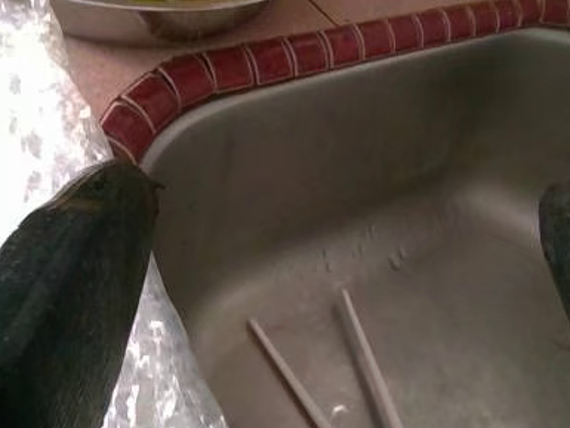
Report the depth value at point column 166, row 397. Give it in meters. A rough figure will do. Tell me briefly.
The estimated depth of point column 166, row 397 from the camera is 0.11 meters.
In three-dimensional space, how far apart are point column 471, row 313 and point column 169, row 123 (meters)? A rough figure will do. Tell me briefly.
As the crow flies, point column 471, row 313 to point column 169, row 123 is 0.24 meters.
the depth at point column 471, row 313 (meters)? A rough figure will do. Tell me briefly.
From where the picture was taken, point column 471, row 313 is about 0.37 meters away.
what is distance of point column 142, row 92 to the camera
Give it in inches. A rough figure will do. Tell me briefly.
Point column 142, row 92 has a depth from the camera of 9 inches.
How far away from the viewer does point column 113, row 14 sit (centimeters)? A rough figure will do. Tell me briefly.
Point column 113, row 14 has a depth from the camera of 20 centimeters.
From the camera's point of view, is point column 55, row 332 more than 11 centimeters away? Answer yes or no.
No.
